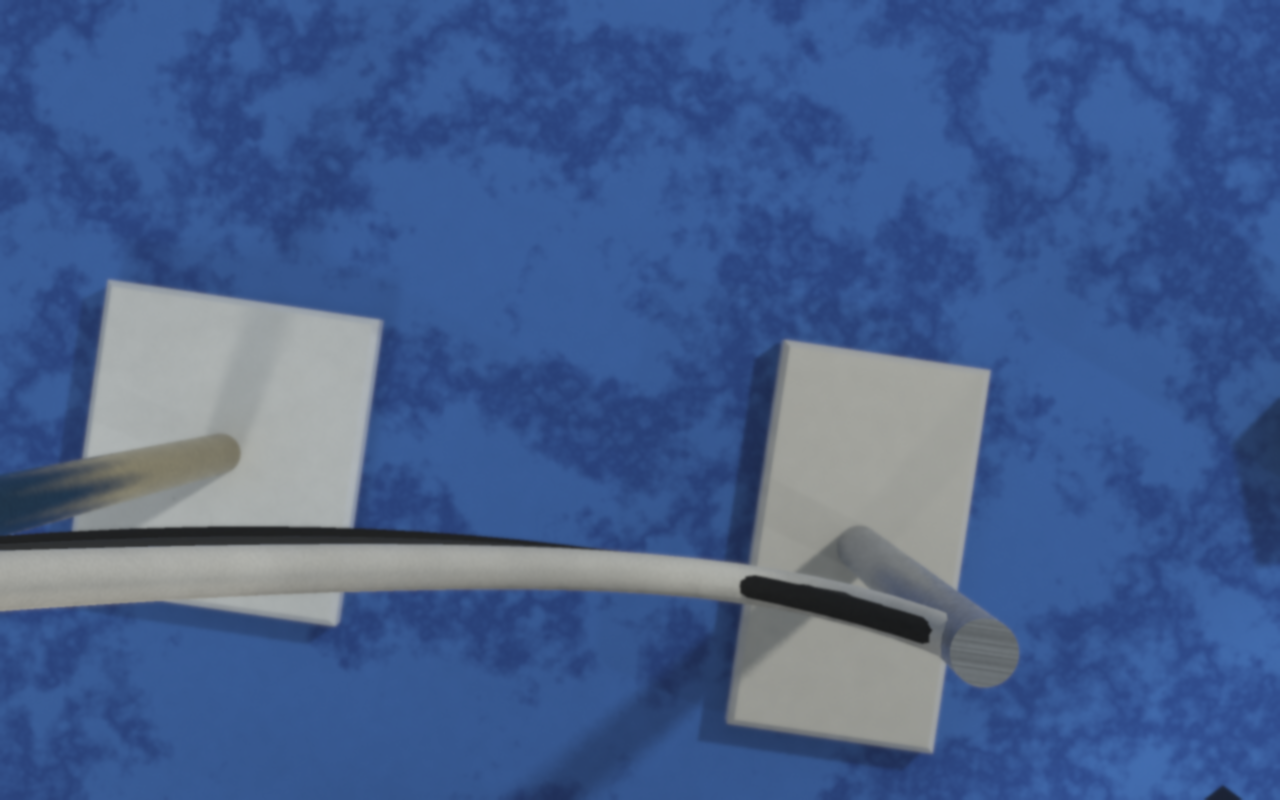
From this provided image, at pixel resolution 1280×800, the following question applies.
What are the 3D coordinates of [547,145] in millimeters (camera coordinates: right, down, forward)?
(-30, -84, 694)

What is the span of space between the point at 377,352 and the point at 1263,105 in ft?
0.99

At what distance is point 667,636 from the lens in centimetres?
69.8

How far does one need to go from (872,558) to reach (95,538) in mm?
263

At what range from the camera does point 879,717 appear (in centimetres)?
68.4

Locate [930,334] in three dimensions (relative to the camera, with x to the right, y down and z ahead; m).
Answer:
(0.096, -0.022, 0.696)

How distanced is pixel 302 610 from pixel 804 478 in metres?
0.17

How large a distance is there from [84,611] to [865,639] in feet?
0.84

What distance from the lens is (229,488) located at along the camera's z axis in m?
0.68

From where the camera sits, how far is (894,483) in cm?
68.2

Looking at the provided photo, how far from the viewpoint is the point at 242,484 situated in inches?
26.82

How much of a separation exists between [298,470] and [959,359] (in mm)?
219

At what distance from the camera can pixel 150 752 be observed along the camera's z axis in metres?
0.70

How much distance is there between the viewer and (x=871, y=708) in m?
0.68

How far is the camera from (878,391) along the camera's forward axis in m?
0.68

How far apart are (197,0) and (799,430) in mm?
243

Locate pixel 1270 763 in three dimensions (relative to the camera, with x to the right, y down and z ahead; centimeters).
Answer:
(20.9, 12.1, 70.0)

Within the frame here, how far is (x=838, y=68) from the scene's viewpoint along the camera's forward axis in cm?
69.4
